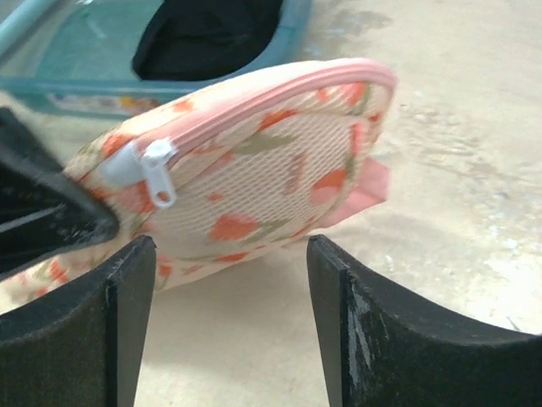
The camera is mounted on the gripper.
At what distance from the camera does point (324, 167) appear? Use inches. 7.1 inches
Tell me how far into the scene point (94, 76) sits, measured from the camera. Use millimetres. 489 millimetres
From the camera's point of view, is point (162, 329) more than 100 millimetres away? Yes
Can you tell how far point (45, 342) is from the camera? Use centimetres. 6.2 centimetres
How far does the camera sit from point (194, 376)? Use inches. 12.9 inches
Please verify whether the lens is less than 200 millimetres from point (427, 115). No
